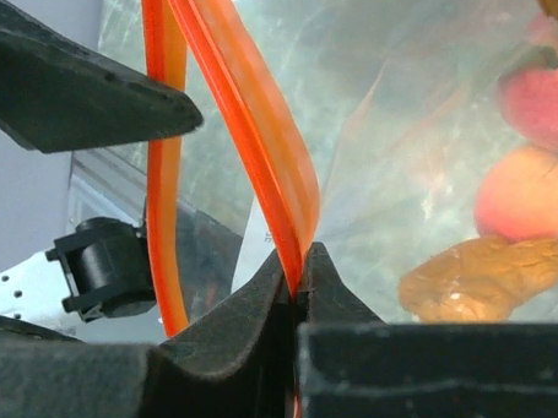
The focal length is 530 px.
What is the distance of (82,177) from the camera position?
75.3 centimetres

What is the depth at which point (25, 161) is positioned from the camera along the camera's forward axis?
720mm

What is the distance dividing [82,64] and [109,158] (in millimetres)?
571

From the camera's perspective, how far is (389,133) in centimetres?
40.3

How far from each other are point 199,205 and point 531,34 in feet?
1.223

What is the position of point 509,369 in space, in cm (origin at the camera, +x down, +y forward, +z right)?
(1.0, 3.1, 1.4)

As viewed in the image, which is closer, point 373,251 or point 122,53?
point 373,251

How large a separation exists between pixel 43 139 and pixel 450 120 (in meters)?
0.275

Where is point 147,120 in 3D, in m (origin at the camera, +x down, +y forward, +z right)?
(-0.026, 0.160, -0.038)

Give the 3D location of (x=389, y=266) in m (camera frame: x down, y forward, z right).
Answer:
(0.045, 0.418, 0.088)

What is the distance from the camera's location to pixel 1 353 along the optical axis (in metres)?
0.035

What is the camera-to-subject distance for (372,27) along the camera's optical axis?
1.315 feet

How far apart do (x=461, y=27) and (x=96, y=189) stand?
0.535 metres

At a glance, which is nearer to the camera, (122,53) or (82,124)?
(82,124)

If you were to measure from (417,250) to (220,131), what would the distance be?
24.3 cm

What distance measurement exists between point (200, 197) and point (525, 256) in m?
0.387

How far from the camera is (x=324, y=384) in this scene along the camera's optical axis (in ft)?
0.105

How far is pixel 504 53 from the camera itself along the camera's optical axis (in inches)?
13.13

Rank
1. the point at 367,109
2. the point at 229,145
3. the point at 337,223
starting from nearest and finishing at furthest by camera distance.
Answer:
the point at 367,109, the point at 337,223, the point at 229,145

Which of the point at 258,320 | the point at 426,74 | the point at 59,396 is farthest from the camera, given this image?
the point at 426,74

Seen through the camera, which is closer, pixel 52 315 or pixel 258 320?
pixel 258 320

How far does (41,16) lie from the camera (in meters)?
0.647

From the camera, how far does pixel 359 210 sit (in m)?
0.432
